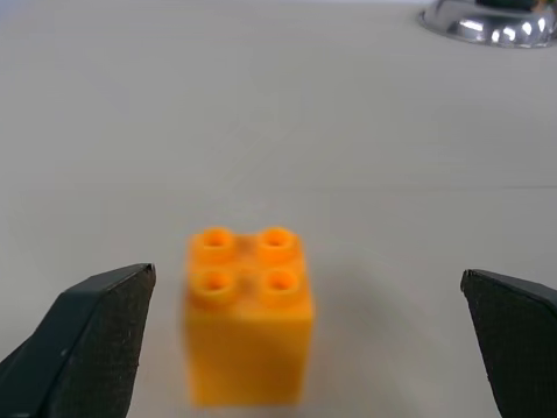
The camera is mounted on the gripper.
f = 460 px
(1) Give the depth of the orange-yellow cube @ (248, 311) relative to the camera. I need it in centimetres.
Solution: 11.6 cm
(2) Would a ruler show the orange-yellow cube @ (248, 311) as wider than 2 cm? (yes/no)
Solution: Yes
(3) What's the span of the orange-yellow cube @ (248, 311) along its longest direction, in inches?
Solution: 2.0 in
